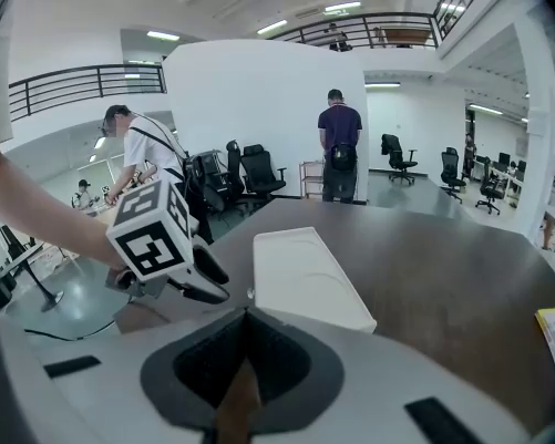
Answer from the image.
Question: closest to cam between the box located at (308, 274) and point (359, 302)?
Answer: point (359, 302)

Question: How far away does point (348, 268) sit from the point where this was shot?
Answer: 374 millimeters

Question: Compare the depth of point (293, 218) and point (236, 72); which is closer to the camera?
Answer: point (293, 218)

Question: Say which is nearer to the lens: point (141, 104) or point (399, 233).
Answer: point (399, 233)

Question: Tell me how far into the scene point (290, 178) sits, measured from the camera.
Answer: 2889 millimeters

